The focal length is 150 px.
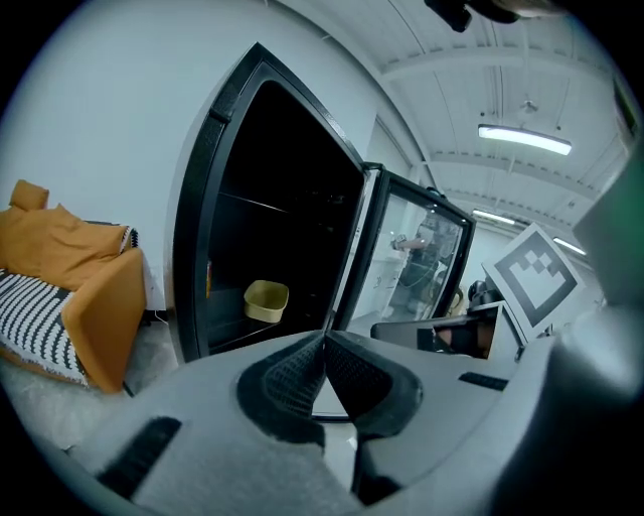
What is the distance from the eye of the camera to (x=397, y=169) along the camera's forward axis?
7.143 ft

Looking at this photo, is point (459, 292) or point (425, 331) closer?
point (425, 331)

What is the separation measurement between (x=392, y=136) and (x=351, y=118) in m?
1.19

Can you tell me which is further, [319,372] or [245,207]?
[245,207]

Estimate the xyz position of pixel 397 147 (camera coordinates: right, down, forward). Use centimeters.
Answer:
(123.8, -180.1, 201.0)

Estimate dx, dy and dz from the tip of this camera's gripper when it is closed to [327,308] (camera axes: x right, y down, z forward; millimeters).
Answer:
(7, 90, 304)

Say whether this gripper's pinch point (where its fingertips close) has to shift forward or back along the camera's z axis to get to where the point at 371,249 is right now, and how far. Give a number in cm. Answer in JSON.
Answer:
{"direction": "forward", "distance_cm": 24.7}

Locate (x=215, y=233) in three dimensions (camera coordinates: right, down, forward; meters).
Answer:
(-0.304, -0.070, 0.380)

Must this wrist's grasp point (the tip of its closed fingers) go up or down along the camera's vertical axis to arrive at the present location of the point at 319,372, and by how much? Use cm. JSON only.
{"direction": "down", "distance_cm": 3.1}

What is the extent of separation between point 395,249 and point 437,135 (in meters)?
2.88

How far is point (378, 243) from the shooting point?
14.93 inches

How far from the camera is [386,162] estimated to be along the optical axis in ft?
6.29

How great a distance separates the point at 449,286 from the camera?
402mm

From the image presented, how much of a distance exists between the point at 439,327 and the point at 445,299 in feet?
1.44

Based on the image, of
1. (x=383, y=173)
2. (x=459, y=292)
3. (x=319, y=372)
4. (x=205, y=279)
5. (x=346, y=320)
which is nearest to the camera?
(x=319, y=372)

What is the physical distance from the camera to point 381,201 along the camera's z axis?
33.0 cm

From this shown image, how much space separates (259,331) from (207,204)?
293 mm

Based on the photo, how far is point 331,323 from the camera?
1.354 feet

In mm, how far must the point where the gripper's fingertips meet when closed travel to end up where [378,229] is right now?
298

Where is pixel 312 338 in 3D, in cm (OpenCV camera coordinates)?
(-0.7, 5.4, 9.5)

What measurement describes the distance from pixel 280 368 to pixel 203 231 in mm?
130

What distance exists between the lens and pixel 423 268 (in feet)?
1.34

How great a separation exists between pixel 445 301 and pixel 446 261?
0.13m

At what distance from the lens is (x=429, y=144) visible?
1995 mm

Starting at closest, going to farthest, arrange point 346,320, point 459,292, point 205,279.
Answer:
point 205,279
point 346,320
point 459,292

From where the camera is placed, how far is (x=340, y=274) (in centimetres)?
39.2

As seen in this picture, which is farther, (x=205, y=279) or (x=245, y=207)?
(x=245, y=207)
